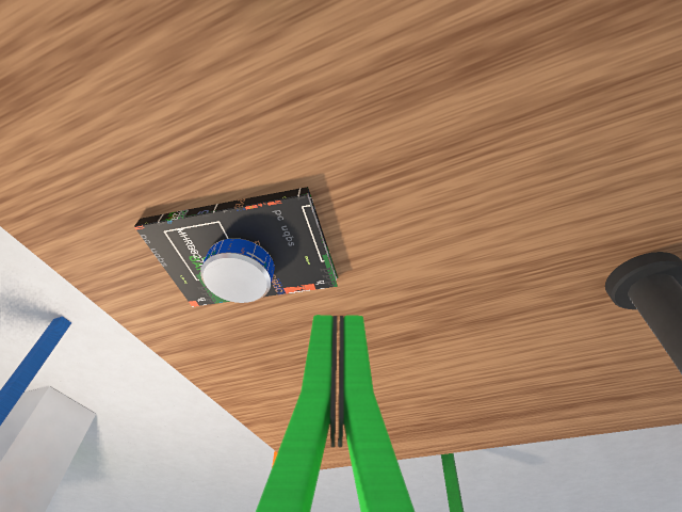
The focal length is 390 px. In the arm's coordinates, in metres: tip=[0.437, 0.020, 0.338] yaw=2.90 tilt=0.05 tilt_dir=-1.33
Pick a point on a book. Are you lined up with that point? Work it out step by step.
Book: pixel (250, 221)
Where the gripper would land: (350, 65)
Error right in the picture ≈ -0.111 m
Error up in the picture ≈ -0.167 m
Picture right, in the arm's axes = (cos(yaw), sin(yaw)) = (cos(2.90), sin(2.90)) = (-0.971, 0.239)
Picture up, in the arm's axes = (-sin(yaw), cos(yaw)) = (-0.239, -0.971)
Move = error right · picture right + error up · picture up = -0.111 · (-0.971, 0.239) + (-0.167) · (-0.239, -0.971) = (0.148, 0.136) m
Target = tip + move = (0.437, 0.020) + (0.148, 0.136) = (0.585, 0.156) m
Length of the move = √(0.148² + 0.136²) = 0.201 m
Lined up (within 0.02 m)? 0.201 ≥ 0.02, so no
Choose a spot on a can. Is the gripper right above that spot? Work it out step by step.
Can: pixel (238, 270)
Where the gripper would land: (350, 65)
Error right in the picture ≈ -0.126 m
Error up in the picture ≈ -0.213 m
Picture right, in the arm's axes = (cos(yaw), sin(yaw)) = (cos(2.90), sin(2.90)) = (-0.971, 0.239)
Picture up, in the arm's axes = (-sin(yaw), cos(yaw)) = (-0.239, -0.971)
Move = error right · picture right + error up · picture up = -0.126 · (-0.971, 0.239) + (-0.213) · (-0.239, -0.971) = (0.173, 0.177) m
Target = tip + move = (0.437, 0.020) + (0.173, 0.177) = (0.610, 0.197) m
Length of the move = √(0.173² + 0.177²) = 0.248 m
Lined up (within 0.02 m)? 0.248 ≥ 0.02, so no
